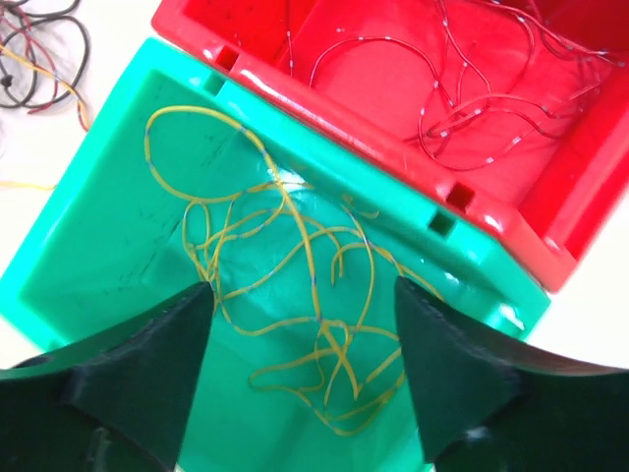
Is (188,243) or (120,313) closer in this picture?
(120,313)

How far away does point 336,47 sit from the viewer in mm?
198

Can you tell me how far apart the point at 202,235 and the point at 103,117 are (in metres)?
0.084

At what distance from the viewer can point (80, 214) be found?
0.468ft

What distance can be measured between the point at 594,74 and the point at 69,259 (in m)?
0.236

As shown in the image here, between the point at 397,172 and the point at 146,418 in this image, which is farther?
the point at 397,172

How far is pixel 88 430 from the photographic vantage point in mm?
69

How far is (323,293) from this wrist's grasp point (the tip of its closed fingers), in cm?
4.8

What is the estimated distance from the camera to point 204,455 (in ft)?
0.433

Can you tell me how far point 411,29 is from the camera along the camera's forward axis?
190 millimetres

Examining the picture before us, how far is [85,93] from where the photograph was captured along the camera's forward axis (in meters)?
0.231

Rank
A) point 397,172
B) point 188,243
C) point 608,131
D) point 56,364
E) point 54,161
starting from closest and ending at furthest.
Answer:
1. point 56,364
2. point 397,172
3. point 608,131
4. point 188,243
5. point 54,161

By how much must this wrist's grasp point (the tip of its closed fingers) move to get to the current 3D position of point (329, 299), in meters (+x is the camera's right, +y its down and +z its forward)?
(0.012, 0.011, 0.045)

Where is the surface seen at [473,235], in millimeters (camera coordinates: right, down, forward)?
(46, -1, 113)

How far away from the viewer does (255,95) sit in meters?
0.126

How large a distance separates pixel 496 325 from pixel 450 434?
2.33 inches

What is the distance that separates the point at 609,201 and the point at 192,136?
6.62 inches

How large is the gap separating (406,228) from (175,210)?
0.123m

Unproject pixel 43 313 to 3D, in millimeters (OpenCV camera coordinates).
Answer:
(-101, 28, 143)

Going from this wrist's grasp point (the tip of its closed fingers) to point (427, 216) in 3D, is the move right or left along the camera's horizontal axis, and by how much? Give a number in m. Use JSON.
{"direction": "right", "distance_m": 0.038}

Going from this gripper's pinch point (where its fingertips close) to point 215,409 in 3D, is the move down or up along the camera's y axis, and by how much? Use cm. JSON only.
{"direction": "down", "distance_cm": 4.9}

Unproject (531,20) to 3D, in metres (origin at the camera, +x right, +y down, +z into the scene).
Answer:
(0.099, -0.101, 0.177)

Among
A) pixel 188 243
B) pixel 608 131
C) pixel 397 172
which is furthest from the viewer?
pixel 188 243

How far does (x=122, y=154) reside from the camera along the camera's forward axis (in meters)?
0.144

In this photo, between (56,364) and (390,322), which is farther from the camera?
(390,322)

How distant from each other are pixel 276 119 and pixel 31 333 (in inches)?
4.62

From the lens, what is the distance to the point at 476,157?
0.599 feet
